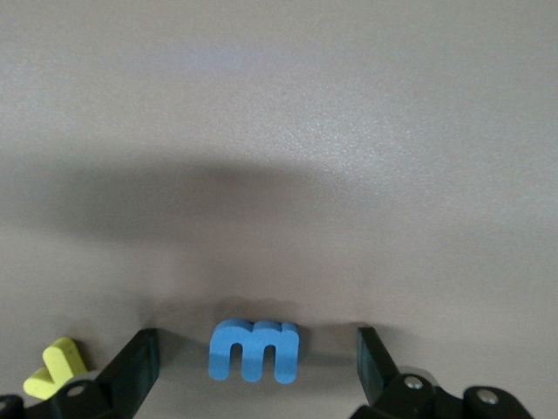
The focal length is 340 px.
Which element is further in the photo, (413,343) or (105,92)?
(413,343)

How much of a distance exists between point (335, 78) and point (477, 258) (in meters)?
0.10

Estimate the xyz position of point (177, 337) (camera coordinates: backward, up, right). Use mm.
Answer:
(-140, -53, -43)

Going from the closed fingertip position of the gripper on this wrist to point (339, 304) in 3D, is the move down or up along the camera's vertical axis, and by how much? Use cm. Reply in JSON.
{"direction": "up", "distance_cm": 2.1}

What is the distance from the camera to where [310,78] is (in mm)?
129

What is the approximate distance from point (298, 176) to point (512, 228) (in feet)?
0.31

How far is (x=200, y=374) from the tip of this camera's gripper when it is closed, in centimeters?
3.3

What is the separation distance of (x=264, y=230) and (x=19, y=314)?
0.343 feet

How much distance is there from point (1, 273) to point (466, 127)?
19.4 centimetres

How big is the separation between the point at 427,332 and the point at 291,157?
0.10m

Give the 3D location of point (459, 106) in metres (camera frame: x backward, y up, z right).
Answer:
(-0.133, 0.042, 0.071)

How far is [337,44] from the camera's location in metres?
0.13

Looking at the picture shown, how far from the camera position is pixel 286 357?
13.5 centimetres

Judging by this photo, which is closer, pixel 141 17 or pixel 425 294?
pixel 141 17

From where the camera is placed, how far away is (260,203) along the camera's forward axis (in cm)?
13.4

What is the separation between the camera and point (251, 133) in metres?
0.13

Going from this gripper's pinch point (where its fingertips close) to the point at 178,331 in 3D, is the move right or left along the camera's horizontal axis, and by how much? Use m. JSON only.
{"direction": "left", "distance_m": 0.032}

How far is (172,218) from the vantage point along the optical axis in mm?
133

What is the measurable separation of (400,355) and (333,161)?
0.293 feet

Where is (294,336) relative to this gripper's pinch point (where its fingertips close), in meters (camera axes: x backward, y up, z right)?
(0.030, 0.010, 0.016)

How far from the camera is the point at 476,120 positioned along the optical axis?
134mm

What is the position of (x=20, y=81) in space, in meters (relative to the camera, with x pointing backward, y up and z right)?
(-0.123, 0.048, -0.096)

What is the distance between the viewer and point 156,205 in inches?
5.20

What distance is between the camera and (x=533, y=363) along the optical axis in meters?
0.15
